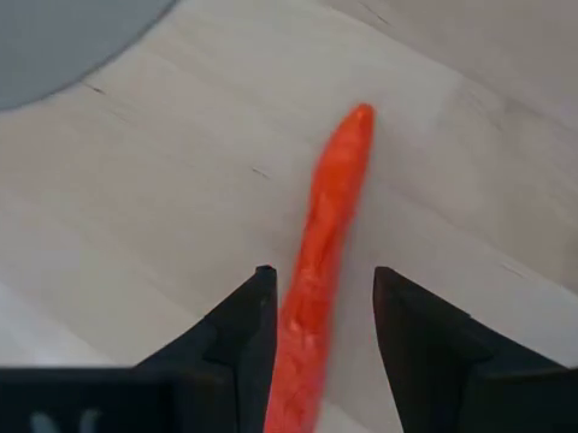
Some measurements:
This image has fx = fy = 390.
Q: How far is the orange-red chili at (320, 271) from me, looking through this camera?
A: approx. 13.8 cm
Q: How far is pixel (171, 72) from me, looking through this camera?
A: approx. 16.2 cm
Q: How far is pixel (225, 251) from me, looking through this camera?
A: approx. 16.7 cm
Q: How far is pixel (541, 130) from me, looking through this camera?
A: approx. 12.9 cm
Q: How far is pixel (212, 249) from me, looking through this camera?
A: approx. 16.8 cm
Q: How far is pixel (219, 172) from me, looking through this camera?
A: approx. 16.2 cm
